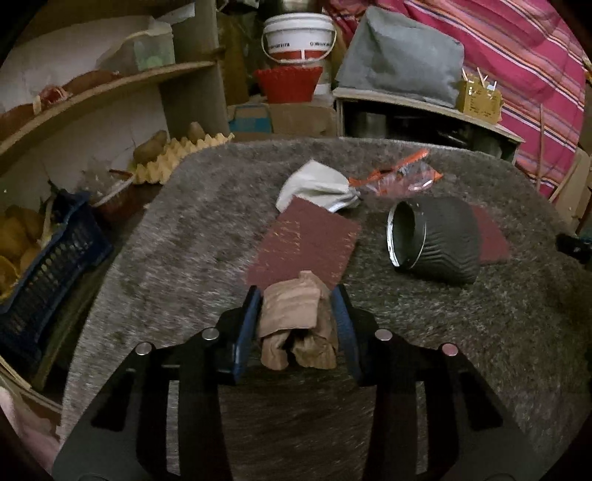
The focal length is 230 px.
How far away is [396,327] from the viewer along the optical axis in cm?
13.7

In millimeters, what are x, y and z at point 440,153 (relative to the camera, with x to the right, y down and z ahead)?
(272, -156, 348)

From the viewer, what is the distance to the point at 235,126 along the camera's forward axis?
2.212ft

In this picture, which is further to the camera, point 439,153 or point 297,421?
point 439,153

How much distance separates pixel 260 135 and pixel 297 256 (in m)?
0.620

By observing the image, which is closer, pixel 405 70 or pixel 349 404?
pixel 349 404

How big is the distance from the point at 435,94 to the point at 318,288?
87.1 cm

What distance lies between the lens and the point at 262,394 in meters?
0.109

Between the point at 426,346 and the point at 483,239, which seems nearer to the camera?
the point at 426,346

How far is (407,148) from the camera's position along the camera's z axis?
346 millimetres

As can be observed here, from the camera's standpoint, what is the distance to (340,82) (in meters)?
0.777

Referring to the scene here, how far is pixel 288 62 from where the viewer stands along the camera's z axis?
2.294 ft

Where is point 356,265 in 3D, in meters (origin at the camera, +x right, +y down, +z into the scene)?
(0.049, 0.024, 0.181)

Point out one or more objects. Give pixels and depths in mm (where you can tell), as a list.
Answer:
- black ribbed cup [437, 241]: 140 mm
- crumpled brown paper [292, 315]: 96 mm
- grey fuzzy table [185, 229]: 222 mm
- white bucket [300, 37]
- egg tray [178, 155]
- dark blue crate [48, 266]

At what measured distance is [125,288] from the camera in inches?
6.53

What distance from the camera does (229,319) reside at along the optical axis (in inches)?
3.41

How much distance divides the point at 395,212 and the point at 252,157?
0.776 ft
